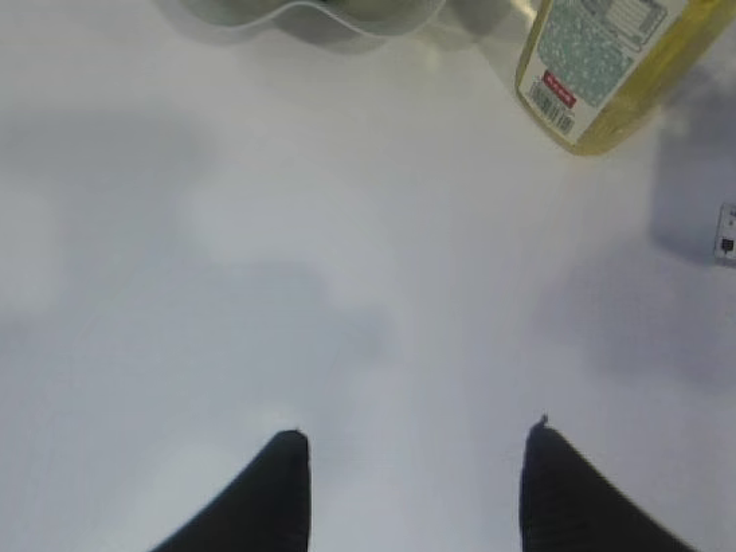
For a straight-on approach to the bottle at column 618, row 61, what lateral and vertical repositioning does the gripper need first?
1: right 7.3 centimetres, up 6.7 centimetres
2: left 7.3 centimetres, up 6.7 centimetres
3: left 7.3 centimetres, down 6.7 centimetres
4: right 7.3 centimetres, down 6.7 centimetres
Answer: 1
If I'm looking through this camera, how far away is the bottle at column 618, row 61?
1: 23.6 centimetres
2: 14.6 centimetres
Answer: 1
